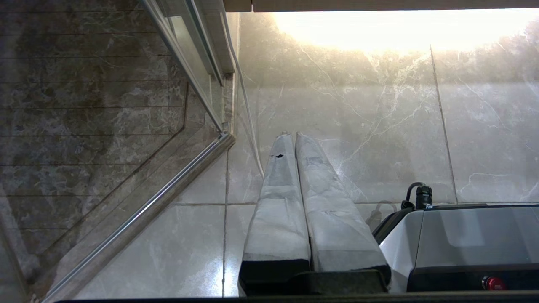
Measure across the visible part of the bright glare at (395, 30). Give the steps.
Physical size ≈ 70.4 cm
Edges: (285, 32), (523, 29)
Size in the image = sqrt((523 - 285)^2 + (32 - 29)^2) = 238 px
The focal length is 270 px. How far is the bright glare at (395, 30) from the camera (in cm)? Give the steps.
Depth = focal length * physical size / size in the image = 270 * 70.4 / 238 = 79.9 cm
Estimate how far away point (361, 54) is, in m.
0.781
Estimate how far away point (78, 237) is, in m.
0.637
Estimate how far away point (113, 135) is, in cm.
69.9
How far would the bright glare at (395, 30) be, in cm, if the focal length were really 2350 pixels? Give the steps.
Depth = focal length * physical size / size in the image = 2350 * 70.4 / 238 = 695.1 cm
